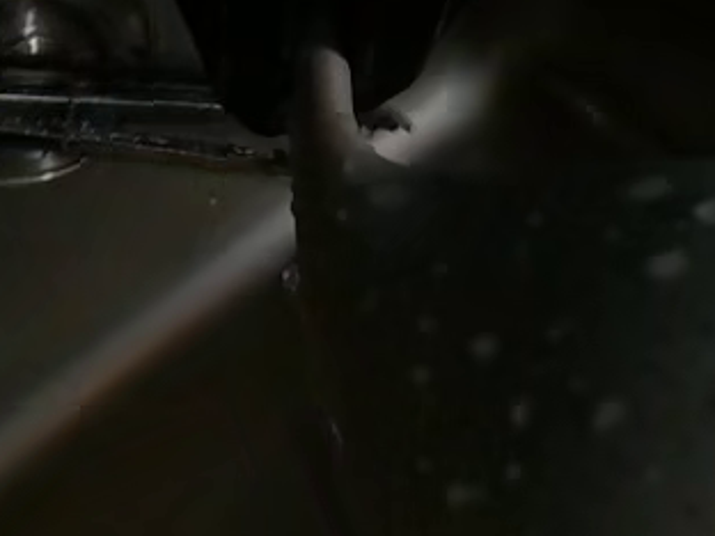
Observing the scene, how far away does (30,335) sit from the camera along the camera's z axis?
39.9 centimetres

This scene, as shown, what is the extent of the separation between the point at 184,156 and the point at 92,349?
104 mm

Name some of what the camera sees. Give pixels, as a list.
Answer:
- ladle handle (319,154)

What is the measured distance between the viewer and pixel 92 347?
41.5 cm

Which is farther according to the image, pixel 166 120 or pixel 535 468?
pixel 166 120

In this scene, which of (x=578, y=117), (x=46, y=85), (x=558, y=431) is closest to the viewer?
(x=558, y=431)

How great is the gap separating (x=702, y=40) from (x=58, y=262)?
28.9cm

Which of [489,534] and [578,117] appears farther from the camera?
[578,117]

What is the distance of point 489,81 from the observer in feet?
1.51

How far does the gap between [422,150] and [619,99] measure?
9.4cm

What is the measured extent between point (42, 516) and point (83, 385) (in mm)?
64

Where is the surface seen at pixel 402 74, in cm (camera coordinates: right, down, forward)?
(0.4, -1.9, 8.9)

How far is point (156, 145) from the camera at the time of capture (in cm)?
38.1

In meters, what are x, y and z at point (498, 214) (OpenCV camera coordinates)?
(0.010, -0.004, 0.066)

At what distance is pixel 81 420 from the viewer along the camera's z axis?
1.388ft

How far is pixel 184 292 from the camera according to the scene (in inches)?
16.71

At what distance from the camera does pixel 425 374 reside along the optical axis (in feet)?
0.21

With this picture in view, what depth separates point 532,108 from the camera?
0.46 m
